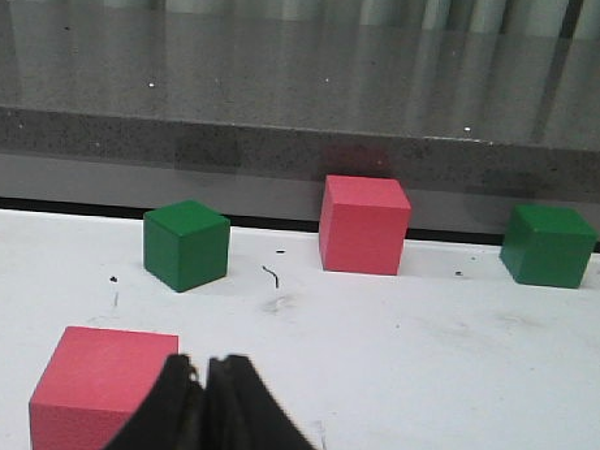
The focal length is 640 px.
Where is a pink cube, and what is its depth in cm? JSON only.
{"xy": [365, 213], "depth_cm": 48.9}
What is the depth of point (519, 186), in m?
0.544
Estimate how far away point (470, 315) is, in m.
0.469
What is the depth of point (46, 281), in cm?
48.0
